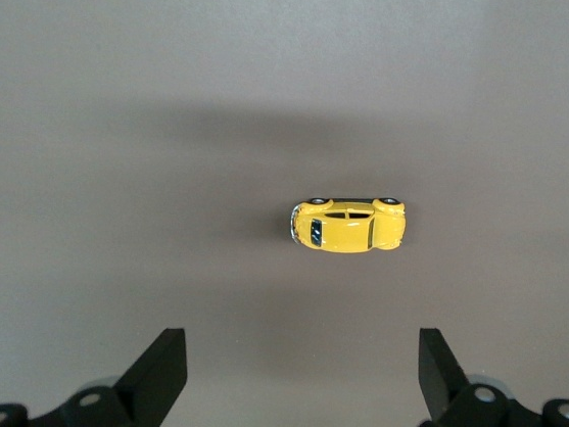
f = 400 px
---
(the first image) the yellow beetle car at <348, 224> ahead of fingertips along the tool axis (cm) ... 19
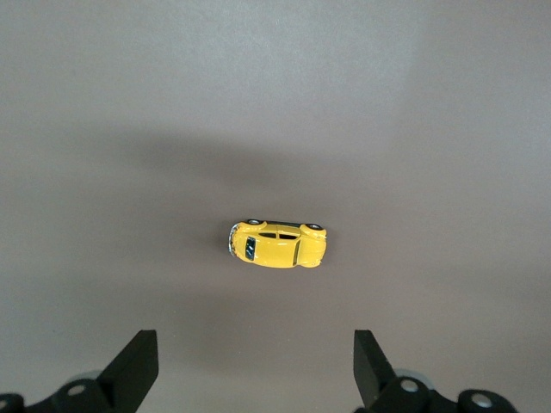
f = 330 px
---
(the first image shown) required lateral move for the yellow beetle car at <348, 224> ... right
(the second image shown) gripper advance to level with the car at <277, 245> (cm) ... 19
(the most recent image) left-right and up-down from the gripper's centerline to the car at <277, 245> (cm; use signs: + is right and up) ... [1, 1]
